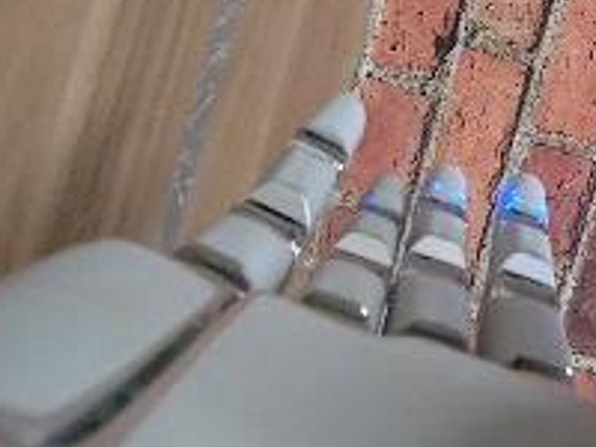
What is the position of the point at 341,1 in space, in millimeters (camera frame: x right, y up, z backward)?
(29, 130, -424)

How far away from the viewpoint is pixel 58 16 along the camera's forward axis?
187mm

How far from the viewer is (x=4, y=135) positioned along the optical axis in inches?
7.21

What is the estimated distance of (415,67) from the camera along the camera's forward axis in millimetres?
516

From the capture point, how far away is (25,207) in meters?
0.198

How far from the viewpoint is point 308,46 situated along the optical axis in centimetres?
38.4

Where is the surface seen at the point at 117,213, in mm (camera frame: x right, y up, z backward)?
(-54, 4, -244)

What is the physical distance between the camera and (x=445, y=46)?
0.510 meters

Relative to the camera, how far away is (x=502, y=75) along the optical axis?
50.0 centimetres

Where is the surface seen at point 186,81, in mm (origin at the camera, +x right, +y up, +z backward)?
(-37, 48, -261)

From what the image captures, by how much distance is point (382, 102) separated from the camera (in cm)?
52.2

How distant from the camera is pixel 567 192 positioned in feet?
1.606
